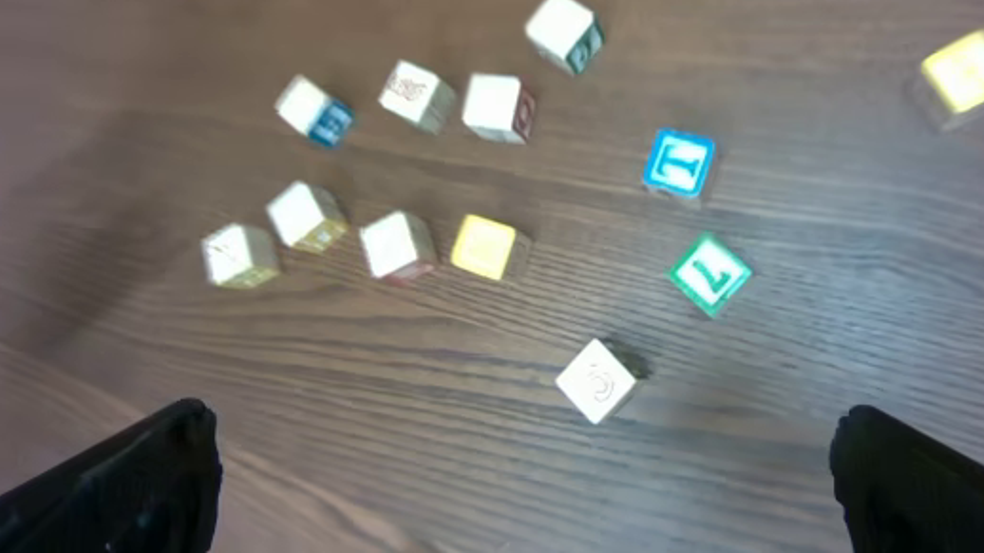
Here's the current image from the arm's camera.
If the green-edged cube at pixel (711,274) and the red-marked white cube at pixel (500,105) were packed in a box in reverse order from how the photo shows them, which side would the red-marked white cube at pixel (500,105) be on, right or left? Right
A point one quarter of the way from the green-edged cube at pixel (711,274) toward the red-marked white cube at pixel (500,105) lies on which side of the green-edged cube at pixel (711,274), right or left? Left
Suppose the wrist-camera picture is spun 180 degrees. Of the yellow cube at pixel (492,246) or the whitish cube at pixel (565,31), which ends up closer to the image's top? The yellow cube
